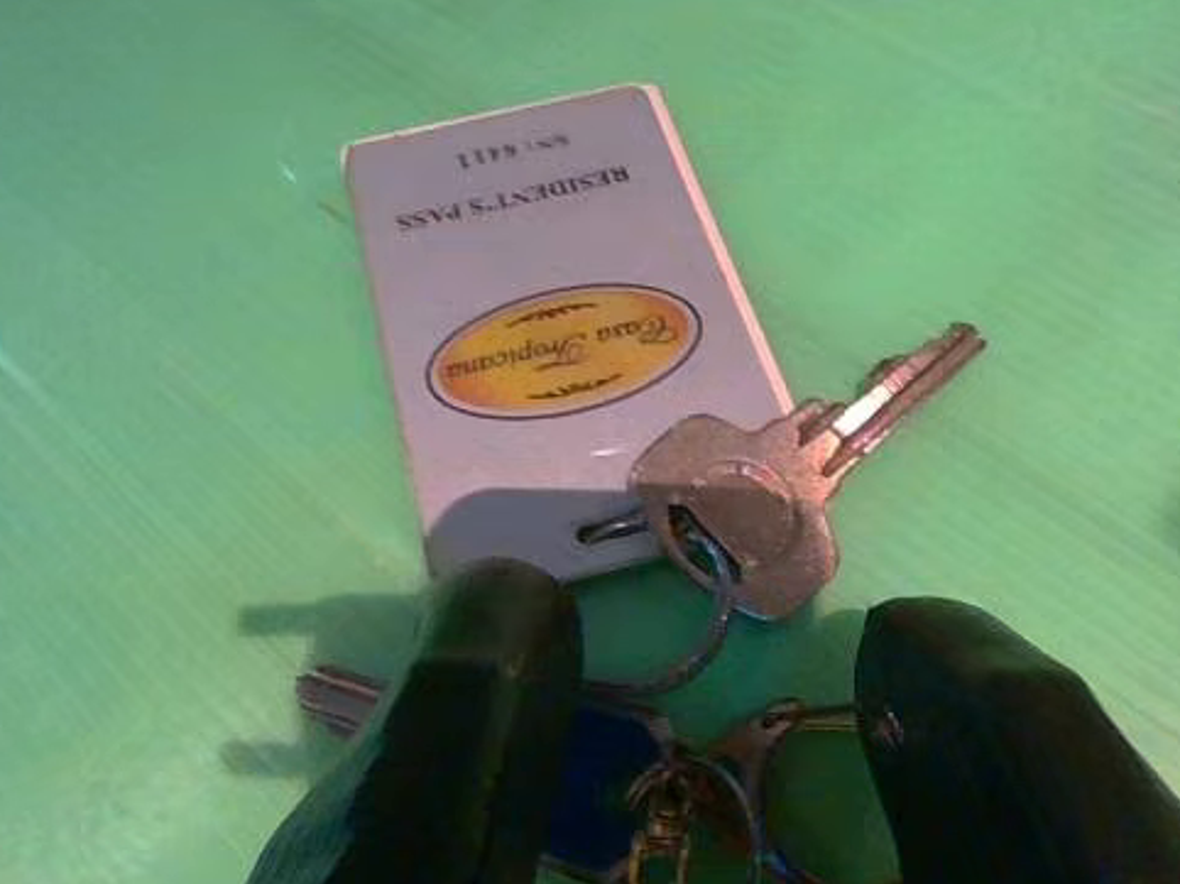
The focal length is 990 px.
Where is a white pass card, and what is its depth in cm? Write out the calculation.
Position in the image: (542, 319)
Edge pixels: (389, 376), (743, 298)
Size in the image = √((743 - 389)² + (376 - 298)²) = 362 px
True size ≈ 4.9 cm
Depth = focal length · true size / size in the image = 990 · 4.9 / 362 = 13.4 cm
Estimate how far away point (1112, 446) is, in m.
0.12
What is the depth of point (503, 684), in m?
0.08
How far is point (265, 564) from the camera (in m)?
0.12
